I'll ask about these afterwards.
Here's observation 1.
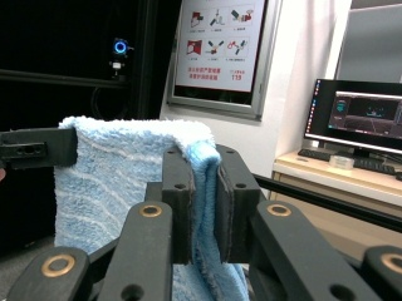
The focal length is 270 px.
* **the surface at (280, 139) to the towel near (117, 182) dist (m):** 1.34
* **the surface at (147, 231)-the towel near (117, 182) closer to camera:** surface at (147, 231)
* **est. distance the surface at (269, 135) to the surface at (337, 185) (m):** 0.37
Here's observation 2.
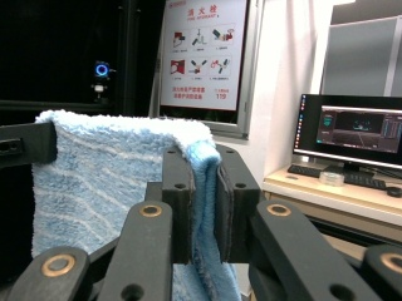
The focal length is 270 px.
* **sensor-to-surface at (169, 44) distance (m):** 1.54
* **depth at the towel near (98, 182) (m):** 0.15
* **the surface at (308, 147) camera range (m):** 1.64
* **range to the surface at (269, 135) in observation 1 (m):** 1.39
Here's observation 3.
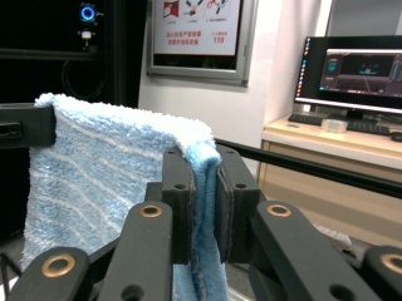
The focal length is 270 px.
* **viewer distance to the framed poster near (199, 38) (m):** 1.35
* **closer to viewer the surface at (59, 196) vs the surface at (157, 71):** surface at (59, 196)
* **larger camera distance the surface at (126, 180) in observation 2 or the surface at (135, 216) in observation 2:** surface at (126, 180) in observation 2
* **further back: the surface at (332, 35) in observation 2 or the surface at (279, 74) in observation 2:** surface at (332, 35) in observation 2
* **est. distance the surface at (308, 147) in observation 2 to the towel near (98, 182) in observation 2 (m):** 1.64
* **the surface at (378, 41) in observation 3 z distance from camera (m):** 1.35
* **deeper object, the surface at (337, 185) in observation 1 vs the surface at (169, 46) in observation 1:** surface at (169, 46) in observation 1
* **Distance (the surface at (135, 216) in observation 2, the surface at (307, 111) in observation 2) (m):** 1.70
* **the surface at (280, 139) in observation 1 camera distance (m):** 1.41
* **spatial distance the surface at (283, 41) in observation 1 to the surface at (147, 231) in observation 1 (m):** 1.42
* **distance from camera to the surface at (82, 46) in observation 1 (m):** 1.26
